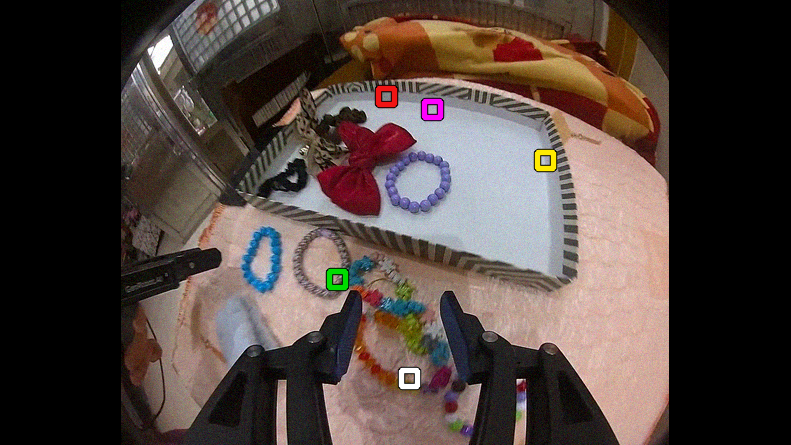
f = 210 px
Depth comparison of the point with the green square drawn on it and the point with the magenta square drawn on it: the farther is the point with the magenta square drawn on it.
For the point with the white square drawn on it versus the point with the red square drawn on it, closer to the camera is the point with the white square drawn on it.
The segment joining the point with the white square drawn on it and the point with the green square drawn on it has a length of 3.6 in.
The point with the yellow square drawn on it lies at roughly 7.2 in from the camera.
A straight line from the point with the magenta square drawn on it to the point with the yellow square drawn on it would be 6.2 in long.
